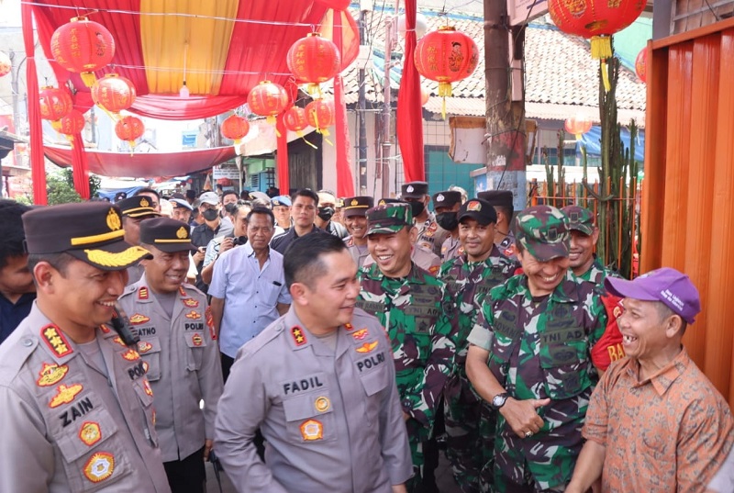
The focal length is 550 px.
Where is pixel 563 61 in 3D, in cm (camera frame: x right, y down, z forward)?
(548, -516, 1538)

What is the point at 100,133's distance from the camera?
1811 inches

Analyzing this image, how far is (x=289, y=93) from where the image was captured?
12266 millimetres

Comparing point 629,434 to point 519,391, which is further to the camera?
point 519,391

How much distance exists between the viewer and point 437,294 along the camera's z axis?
119 inches

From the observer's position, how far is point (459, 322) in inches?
133

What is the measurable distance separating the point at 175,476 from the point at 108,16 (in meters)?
8.82

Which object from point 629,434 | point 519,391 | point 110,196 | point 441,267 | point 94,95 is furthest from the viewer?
point 110,196

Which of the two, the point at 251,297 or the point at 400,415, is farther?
the point at 251,297

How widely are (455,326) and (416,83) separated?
3760 millimetres

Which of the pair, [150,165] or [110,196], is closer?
[110,196]

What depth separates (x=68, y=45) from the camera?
23.6 feet

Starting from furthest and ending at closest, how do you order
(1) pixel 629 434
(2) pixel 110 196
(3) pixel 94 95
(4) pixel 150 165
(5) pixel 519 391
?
1. (4) pixel 150 165
2. (2) pixel 110 196
3. (3) pixel 94 95
4. (5) pixel 519 391
5. (1) pixel 629 434

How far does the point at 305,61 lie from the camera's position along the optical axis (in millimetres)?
7293

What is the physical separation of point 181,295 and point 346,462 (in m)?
1.42

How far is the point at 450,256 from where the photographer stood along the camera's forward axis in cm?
513

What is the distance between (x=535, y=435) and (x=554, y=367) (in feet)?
1.01

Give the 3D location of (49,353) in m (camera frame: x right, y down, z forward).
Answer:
(-0.89, 0.30, 1.54)

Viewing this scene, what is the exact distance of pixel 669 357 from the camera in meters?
1.92

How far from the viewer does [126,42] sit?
10.1 m

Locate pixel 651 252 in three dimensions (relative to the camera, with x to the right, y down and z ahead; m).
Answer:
(1.46, 0.03, 2.82)

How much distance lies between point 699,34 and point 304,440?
2.42 metres

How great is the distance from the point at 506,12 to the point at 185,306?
14.7ft
